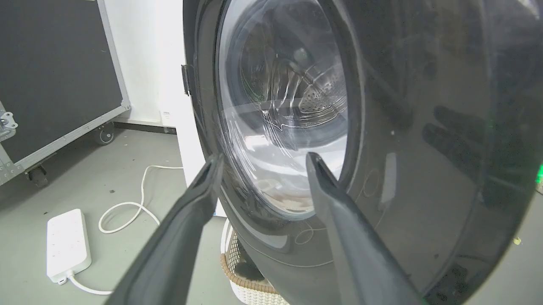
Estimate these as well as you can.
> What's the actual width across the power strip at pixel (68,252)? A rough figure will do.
About 12 cm
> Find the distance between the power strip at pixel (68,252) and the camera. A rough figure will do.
About 55 cm
